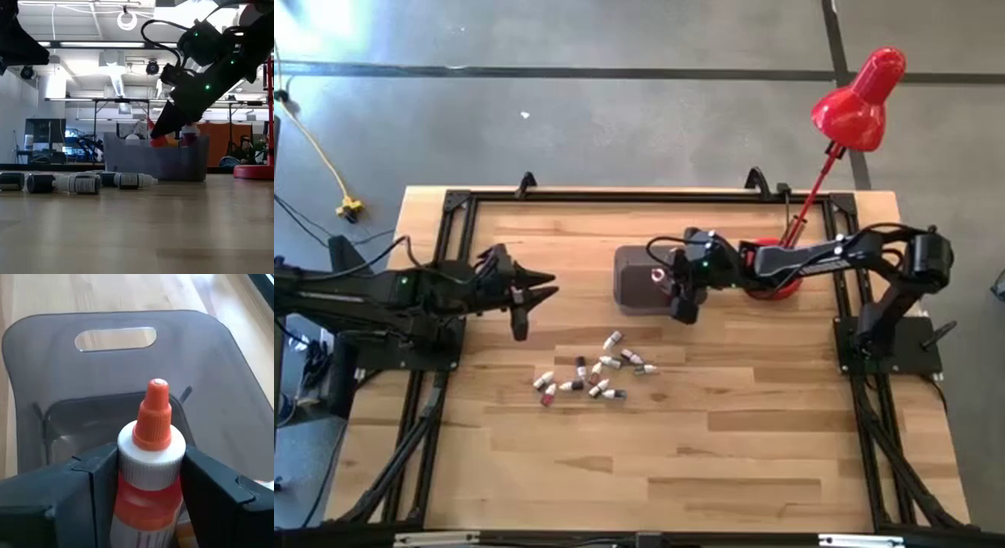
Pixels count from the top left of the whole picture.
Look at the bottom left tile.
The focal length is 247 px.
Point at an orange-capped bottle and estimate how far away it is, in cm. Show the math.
Position in the image: (148, 453)
Edges: (118, 461), (179, 466)
Apparent size = sqrt((179 - 118)^2 + (466 - 461)^2) = 61 px
True size ≈ 2.3 cm
Distance from the camera = focal length * true size / apparent size = 247 * 2.3 / 61 = 9.3 cm
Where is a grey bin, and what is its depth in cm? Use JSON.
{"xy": [109, 343], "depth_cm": 24.9}
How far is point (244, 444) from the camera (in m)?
0.213
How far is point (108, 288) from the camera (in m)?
0.293
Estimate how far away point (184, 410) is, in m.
0.221
